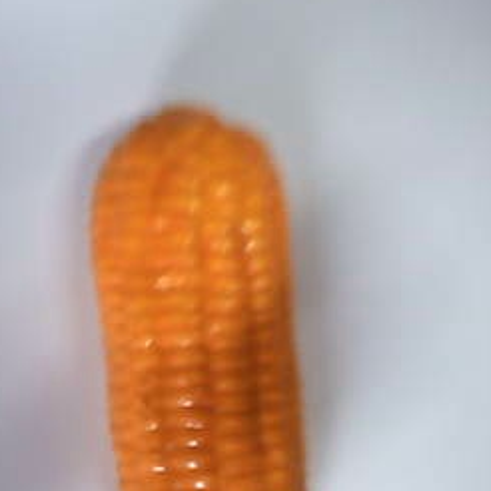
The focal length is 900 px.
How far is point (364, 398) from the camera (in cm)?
25.3
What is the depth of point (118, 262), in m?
0.21
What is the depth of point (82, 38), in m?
0.27
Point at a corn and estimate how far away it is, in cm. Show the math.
Location: (198, 378)
Edge pixels: (108, 398), (297, 384)
Size in the image = sqrt((297 - 108)^2 + (398 - 384)^2) = 190 px
Physical size ≈ 4.3 cm
Distance = focal length * physical size / size in the image = 900 * 4.3 / 190 = 20.4 cm
